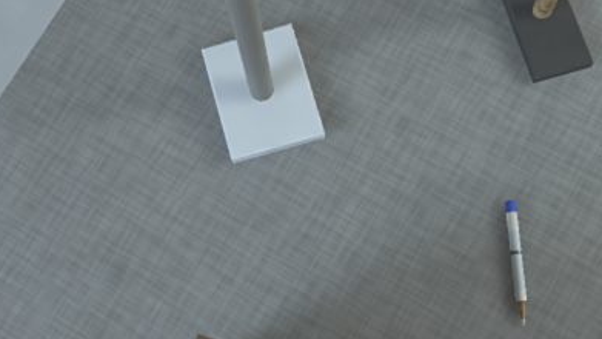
[request] Are the camera and the spot at (51, 256) separated by more than 40 cm?
[A] No
[B] Yes
[reply] B
[request] Along the viewing direction, how far away is the pen at pixel (516, 258)?
[A] 159 cm
[B] 85 cm
[reply] B
[request] Is the spot at (222, 128) out past 50 cm from the camera?
[A] No
[B] Yes
[reply] B
[request] What depth would a depth sensor at the camera report for the spot at (434, 60)?
[A] 51 cm
[B] 91 cm
[reply] B
[request] Work out how far the spot at (419, 104) is from the camera's viewpoint.
[A] 27 cm
[B] 90 cm
[C] 49 cm
[D] 164 cm
[reply] B
[request] Identify the one closer to the camera: the spot at (160, 111) or the spot at (240, 14).
[A] the spot at (240, 14)
[B] the spot at (160, 111)
[reply] A
[request] Straight-line distance, the spot at (131, 258) to the pen at pixel (516, 258)?
[A] 55 cm
[B] 33 cm
[reply] B
[request] The spot at (131, 258) is less than 200 cm from camera, true?
[A] Yes
[B] No
[reply] A
